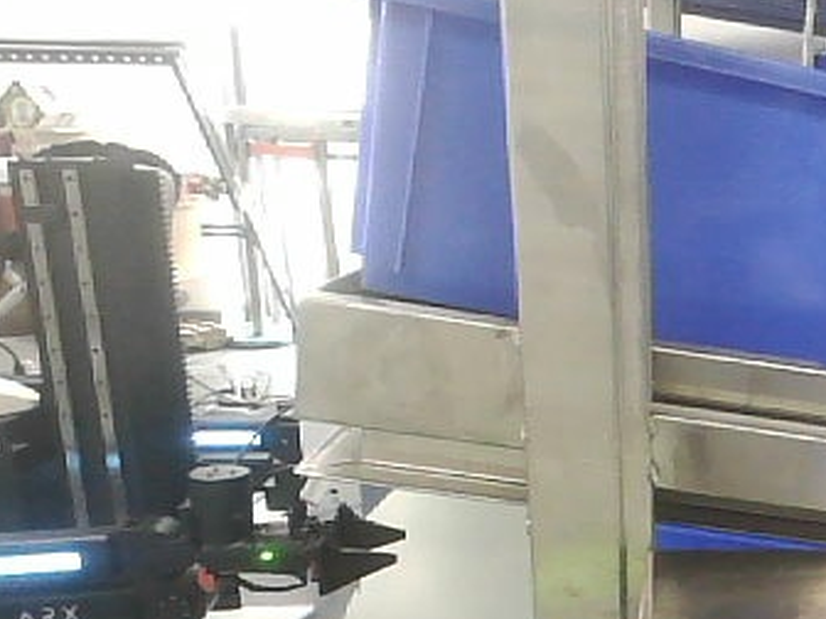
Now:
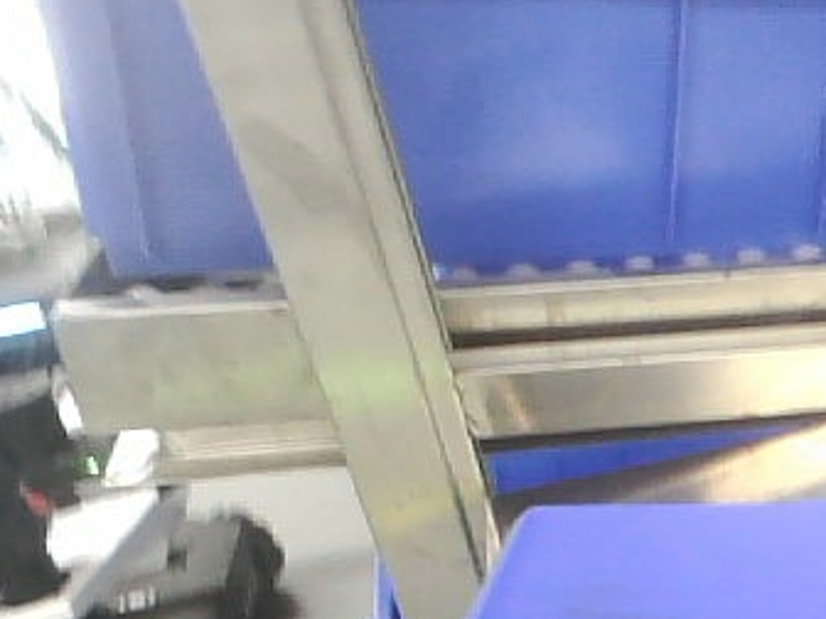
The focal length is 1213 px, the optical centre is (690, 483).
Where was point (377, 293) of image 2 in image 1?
[601, 313]
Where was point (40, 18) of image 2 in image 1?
[369, 45]
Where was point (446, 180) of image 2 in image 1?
[681, 259]
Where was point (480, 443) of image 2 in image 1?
[658, 493]
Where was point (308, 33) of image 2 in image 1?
[603, 56]
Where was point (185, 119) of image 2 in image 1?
[466, 152]
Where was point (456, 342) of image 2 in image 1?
[657, 396]
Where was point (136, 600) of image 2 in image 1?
out of view
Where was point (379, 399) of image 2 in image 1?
[576, 419]
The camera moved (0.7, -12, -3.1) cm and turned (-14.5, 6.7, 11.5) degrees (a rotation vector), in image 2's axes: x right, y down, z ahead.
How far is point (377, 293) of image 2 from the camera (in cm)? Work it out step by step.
Match in image 1: (601, 313)
Lens distortion: small
Corrected for the turn = (601, 313) rotated by (14.5, -6.7, -11.5) degrees = (377, 16)
Shift in y = 16 - 293 = -277 px
Pixels from centre = 16 - 483 = -467 px
Depth = (focal length * move down - pixels from centre * move ahead) / shift = (1213 * (-12) - (-467) * (-3.1)) / (-277) = (-14556 - 1447.7) / (-277) = -16003.7 / (-277) = 57.8 cm
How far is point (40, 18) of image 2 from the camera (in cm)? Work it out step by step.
Match in image 1: (369, 45)
Lens distortion: small
Corrected for the turn = (369, 45) rotated by (14.5, -6.7, -11.5) degrees = (24, -269)
Shift in y = -269 - 18 = -287 px
Pixels from centre = -269 - 483 = -752 px
Depth = (focal length * move down - pixels from centre * move ahead) / shift = (1213 * (-12) - (-752) * (-3.1)) / (-287) = (-14556 - 2331.2) / (-287) = -16887.2 / (-287) = 58.8 cm
